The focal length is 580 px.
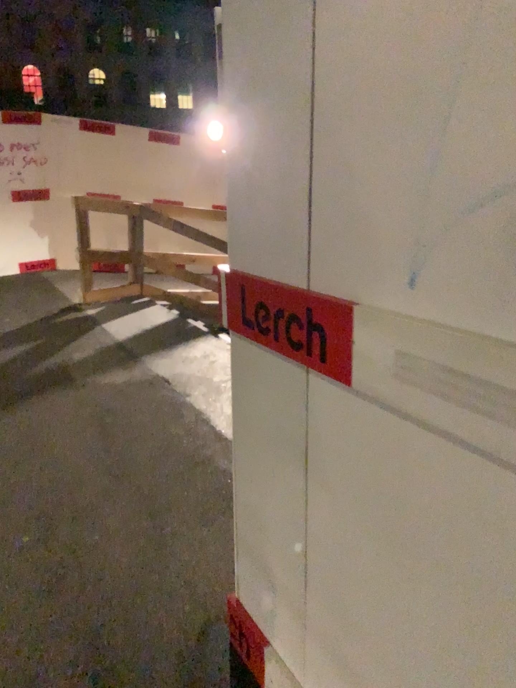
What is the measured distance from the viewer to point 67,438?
3.03 metres

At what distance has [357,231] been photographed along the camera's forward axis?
97 cm

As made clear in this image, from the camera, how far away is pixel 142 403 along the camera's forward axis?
345cm

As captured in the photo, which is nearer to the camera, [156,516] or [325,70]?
[325,70]

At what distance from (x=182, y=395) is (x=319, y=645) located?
240 cm

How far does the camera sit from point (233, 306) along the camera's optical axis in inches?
53.8

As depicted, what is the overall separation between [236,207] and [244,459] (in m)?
0.63

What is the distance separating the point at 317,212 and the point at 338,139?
5.4 inches

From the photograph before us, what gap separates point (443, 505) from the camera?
0.86 metres

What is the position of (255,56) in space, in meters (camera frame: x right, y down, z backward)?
(0.00, -0.56, -1.15)

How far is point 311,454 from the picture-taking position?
1.18 m

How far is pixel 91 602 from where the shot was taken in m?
1.88

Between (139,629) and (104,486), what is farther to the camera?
(104,486)

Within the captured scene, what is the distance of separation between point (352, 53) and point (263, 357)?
0.64 m

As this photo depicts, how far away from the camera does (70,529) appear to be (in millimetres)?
2271

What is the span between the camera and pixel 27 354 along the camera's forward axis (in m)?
4.41

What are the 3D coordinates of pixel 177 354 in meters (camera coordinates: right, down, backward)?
(-0.59, 0.14, -4.30)

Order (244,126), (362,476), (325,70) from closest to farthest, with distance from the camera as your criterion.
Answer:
1. (325,70)
2. (362,476)
3. (244,126)

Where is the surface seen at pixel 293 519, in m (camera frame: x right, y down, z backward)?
(0.08, 0.41, -1.30)

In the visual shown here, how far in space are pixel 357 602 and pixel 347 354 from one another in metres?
0.48

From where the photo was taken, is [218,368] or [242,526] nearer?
[242,526]

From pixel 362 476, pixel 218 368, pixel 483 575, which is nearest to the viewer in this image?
pixel 483 575

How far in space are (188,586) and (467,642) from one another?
49.8 inches
